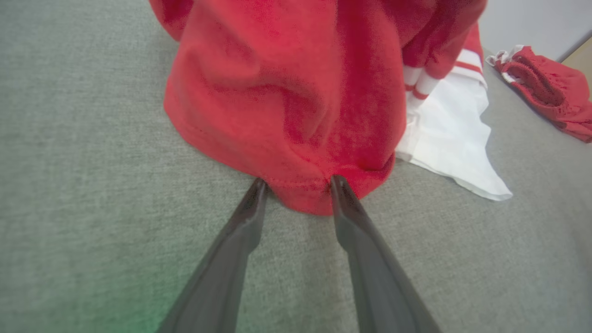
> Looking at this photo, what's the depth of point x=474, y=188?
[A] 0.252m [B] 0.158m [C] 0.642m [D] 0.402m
B
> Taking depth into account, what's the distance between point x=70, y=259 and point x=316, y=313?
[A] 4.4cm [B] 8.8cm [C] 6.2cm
B
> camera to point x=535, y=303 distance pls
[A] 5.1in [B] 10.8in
A
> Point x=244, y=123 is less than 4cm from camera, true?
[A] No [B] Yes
A
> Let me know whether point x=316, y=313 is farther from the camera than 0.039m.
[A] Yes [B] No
A
